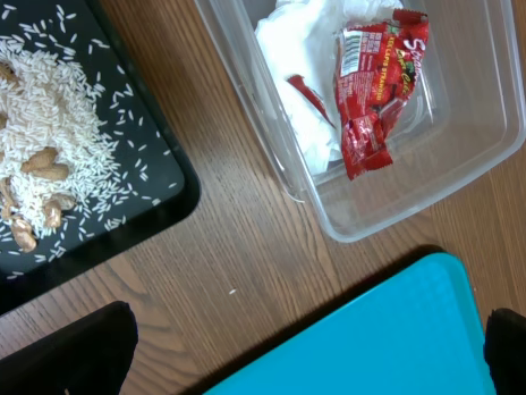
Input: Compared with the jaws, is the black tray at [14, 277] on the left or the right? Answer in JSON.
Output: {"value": "left"}
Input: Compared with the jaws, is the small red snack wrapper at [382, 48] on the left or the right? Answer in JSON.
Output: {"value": "right"}
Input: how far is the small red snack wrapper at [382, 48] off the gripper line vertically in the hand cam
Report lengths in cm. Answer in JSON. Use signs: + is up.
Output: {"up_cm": 4.9}
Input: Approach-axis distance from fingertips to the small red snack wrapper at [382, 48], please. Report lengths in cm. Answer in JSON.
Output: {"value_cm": 21.6}
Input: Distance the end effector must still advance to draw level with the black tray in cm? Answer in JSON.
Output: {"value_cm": 14.6}
